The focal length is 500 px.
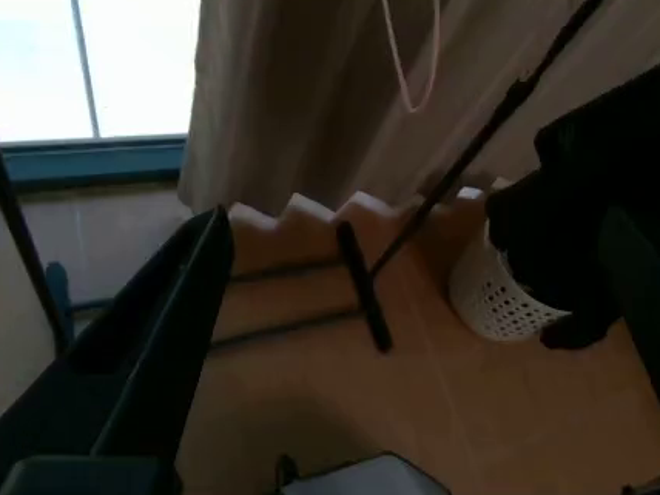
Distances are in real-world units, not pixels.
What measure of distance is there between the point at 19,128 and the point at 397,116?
2.911ft

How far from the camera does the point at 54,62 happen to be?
3.622 feet

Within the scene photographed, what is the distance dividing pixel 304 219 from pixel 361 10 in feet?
2.47

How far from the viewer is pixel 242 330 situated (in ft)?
4.40

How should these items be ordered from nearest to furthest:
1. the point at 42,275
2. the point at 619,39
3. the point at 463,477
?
the point at 42,275 < the point at 619,39 < the point at 463,477

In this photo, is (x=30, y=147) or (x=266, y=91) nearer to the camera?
(x=266, y=91)

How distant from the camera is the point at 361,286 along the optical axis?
4.850 feet

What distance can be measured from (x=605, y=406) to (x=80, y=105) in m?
1.77

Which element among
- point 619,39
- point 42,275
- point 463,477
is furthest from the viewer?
point 463,477

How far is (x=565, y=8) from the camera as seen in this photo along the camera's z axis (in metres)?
0.94

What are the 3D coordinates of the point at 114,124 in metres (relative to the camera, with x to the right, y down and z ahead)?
(-0.535, -0.310, 1.312)

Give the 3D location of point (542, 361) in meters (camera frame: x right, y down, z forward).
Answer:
(0.697, 0.376, 1.580)

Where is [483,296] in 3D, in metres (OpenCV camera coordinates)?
(0.435, 0.140, 1.380)

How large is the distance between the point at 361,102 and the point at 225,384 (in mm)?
758

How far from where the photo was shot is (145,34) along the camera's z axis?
1.10 metres

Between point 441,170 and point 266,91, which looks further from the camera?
point 441,170

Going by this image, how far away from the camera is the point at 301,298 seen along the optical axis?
1426 mm

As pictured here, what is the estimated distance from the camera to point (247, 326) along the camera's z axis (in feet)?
4.43

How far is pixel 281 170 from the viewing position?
48.97 inches

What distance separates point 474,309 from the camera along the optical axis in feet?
4.75

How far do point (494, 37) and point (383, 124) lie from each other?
306mm

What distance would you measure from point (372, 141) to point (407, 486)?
0.78 m

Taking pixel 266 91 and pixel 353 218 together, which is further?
pixel 353 218
